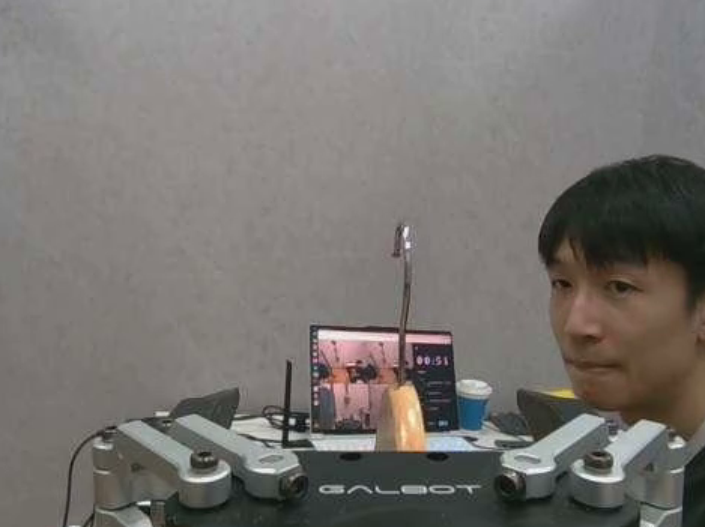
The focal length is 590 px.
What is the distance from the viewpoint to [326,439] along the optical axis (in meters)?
1.185

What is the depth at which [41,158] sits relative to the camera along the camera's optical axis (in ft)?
4.336

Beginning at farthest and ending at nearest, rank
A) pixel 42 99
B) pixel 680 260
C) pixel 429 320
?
1. pixel 429 320
2. pixel 42 99
3. pixel 680 260

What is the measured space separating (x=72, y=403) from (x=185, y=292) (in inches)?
14.22

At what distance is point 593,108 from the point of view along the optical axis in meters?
1.646

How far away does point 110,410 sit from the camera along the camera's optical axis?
4.518ft

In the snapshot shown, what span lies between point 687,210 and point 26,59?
1.355 m

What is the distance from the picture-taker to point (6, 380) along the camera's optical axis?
132.2 centimetres

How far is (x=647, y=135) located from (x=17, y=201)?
1.636 meters

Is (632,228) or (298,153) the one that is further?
(298,153)

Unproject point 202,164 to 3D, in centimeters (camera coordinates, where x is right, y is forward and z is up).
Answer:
(-35.8, 140.5, 23.6)

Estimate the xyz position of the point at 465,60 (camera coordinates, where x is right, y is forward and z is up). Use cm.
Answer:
(29.7, 155.1, 53.4)

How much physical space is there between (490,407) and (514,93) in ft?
2.799

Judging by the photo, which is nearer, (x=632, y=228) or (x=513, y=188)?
(x=632, y=228)

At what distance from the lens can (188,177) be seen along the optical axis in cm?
139.9

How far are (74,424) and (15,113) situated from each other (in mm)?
719

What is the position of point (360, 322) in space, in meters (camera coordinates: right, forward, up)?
(0.020, 1.512, -0.151)

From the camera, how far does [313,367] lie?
1232 millimetres

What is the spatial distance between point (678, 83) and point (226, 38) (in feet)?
3.887

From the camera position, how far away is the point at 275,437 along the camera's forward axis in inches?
47.88

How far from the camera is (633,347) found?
1.826ft

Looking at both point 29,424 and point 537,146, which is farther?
point 537,146

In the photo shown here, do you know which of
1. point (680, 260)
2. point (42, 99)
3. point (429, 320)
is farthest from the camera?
point (429, 320)
